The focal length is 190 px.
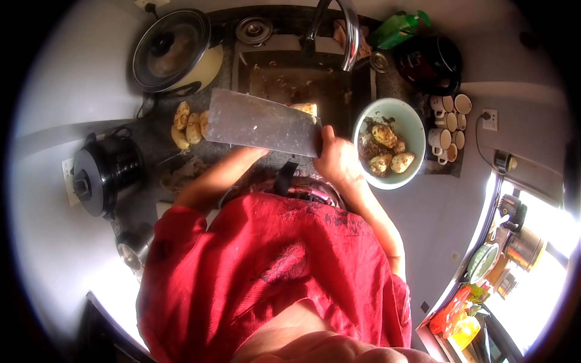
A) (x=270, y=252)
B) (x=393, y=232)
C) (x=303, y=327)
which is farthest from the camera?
(x=393, y=232)

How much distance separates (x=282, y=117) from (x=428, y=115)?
2.075 ft

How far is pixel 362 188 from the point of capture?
0.350 m

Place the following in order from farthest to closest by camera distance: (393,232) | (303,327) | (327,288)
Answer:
(393,232) > (327,288) > (303,327)

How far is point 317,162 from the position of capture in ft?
1.149

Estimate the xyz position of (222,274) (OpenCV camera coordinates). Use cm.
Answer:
(-7.7, 9.4, 16.9)

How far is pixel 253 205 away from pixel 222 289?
13.1cm

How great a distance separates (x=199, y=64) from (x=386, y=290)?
2.225 feet

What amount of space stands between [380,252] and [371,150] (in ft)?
1.315

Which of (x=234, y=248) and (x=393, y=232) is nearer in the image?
(x=234, y=248)

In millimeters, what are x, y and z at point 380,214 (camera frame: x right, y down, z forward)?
(181, 62, 361)

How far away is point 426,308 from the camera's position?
0.716 meters

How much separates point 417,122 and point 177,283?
69.6 centimetres

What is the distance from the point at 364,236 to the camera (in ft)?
0.974

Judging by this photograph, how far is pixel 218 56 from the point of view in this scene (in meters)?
0.423

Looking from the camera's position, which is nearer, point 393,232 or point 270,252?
point 270,252

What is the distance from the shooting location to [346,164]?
1.125 feet

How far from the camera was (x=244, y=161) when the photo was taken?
33.7cm

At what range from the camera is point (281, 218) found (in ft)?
0.847

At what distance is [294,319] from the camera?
0.155 m

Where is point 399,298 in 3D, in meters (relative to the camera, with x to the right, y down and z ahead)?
(0.180, 0.194, 0.237)

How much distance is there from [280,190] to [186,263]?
219 millimetres
